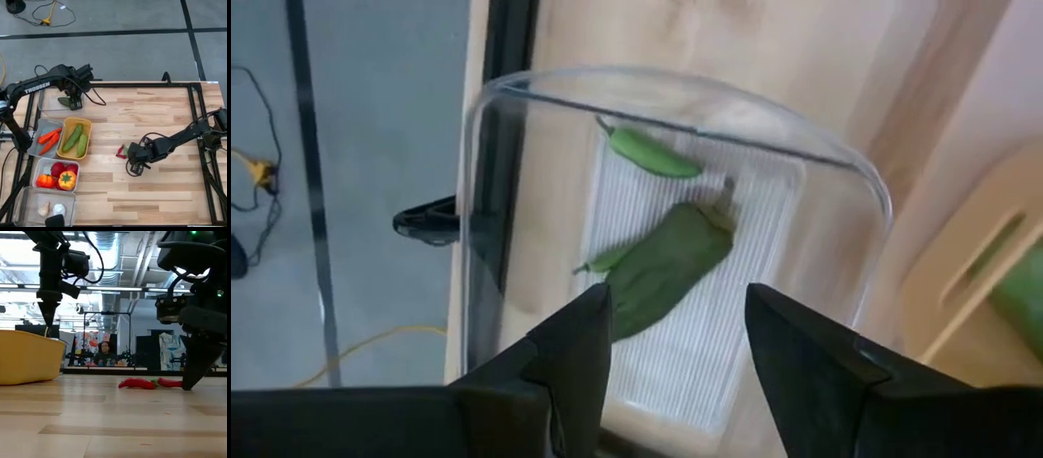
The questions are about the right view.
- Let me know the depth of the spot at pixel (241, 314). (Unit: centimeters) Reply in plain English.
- From the viewpoint of this photo, the spot at pixel (241, 314) is 197.8 centimeters away.
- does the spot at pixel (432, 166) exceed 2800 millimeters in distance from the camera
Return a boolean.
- False
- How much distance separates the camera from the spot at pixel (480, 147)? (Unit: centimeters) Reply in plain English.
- From where the picture was taken, the spot at pixel (480, 147) is about 26.4 centimeters away.
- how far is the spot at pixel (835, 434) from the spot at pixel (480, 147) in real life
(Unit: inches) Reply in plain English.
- A string stretched from the spot at pixel (480, 147) to the spot at pixel (835, 434) would measure 10.1 inches.
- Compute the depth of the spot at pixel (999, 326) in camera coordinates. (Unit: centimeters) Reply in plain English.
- In this image, the depth of the spot at pixel (999, 326) is roughly 20.8 centimeters.
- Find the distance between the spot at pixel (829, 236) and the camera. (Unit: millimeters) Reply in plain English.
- Along the camera's viewing axis, the spot at pixel (829, 236) is 233 millimeters out.
